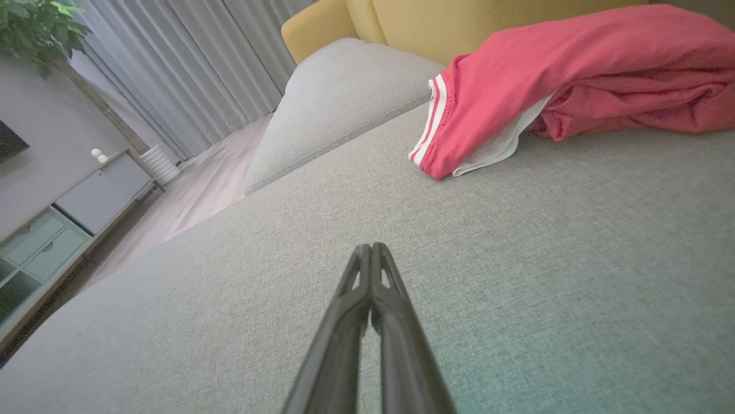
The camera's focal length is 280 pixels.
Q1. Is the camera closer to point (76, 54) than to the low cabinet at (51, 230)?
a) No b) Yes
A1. a

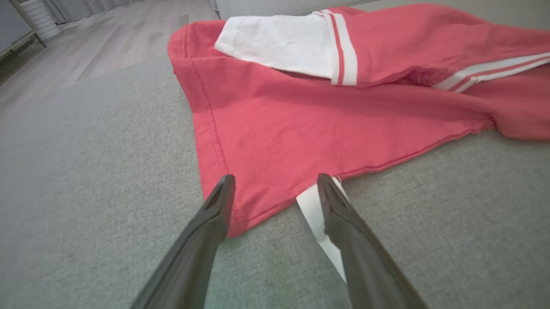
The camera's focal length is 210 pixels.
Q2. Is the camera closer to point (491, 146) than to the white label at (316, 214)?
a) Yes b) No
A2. b

